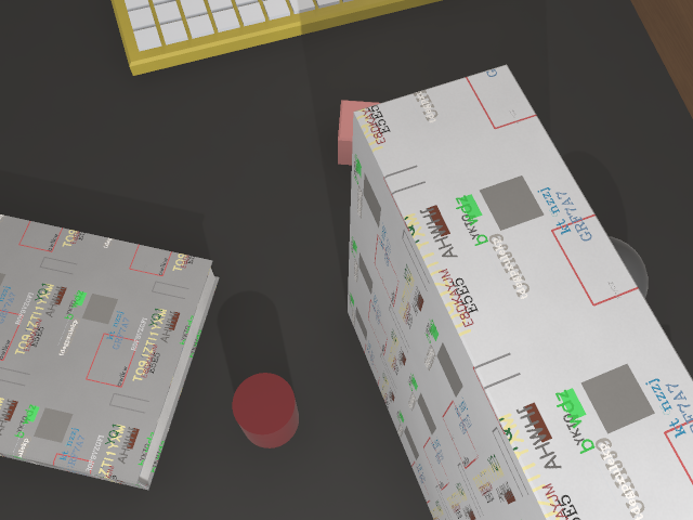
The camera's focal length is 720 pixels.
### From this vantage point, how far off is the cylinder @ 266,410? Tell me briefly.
Somewhere near 0.383 metres.

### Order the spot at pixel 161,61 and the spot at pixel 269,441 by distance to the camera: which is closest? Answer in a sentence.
That would be the spot at pixel 269,441.

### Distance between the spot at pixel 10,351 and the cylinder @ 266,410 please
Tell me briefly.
~0.151 metres

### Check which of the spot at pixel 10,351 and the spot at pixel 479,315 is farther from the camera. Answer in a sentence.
The more distant is the spot at pixel 10,351.

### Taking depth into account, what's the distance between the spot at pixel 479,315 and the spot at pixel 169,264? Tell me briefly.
Roughly 0.254 metres.

